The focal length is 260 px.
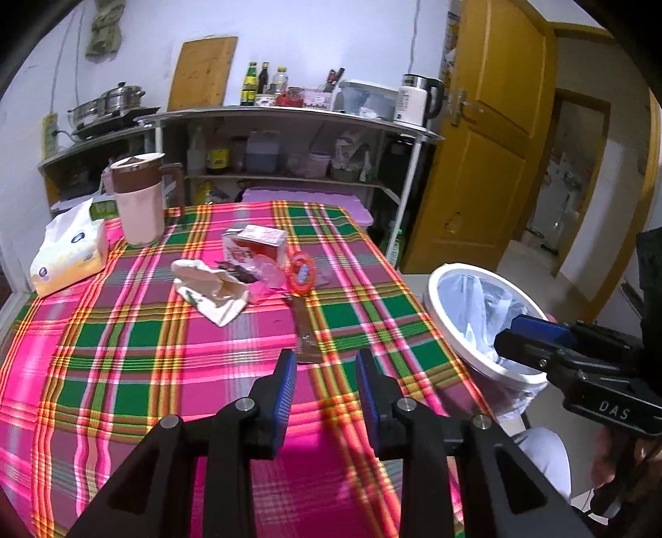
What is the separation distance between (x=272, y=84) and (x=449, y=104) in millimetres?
787

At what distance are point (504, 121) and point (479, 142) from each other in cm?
22.4

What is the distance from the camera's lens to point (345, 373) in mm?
216

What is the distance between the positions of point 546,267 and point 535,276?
1.725 feet

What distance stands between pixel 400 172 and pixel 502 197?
0.63 meters

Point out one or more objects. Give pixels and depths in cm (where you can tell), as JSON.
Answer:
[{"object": "kettle", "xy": [416, 102], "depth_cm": 72.3}, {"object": "tissue pack", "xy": [68, 253]}, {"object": "white bin", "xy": [439, 319], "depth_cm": 27.7}, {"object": "pink jug", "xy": [139, 199], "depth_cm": 27.3}, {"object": "long brown wrapper", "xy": [304, 331], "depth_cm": 24.6}, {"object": "crumpled beige wrapper", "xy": [211, 290], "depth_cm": 22.8}]

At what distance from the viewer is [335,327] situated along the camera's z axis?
0.26 meters

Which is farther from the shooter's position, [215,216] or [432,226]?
[432,226]

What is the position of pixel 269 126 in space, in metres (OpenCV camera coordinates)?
(-0.288, -0.808, 1.048)

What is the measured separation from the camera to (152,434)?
0.06m

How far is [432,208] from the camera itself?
1.08m

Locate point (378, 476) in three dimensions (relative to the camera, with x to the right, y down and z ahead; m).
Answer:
(0.036, 0.134, 0.144)

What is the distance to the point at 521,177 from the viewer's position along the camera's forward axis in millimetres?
1066

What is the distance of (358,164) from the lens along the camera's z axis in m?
1.14

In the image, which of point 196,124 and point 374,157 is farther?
point 374,157

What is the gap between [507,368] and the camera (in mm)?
357

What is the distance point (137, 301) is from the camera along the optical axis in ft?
0.78

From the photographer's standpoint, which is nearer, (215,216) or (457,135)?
(215,216)
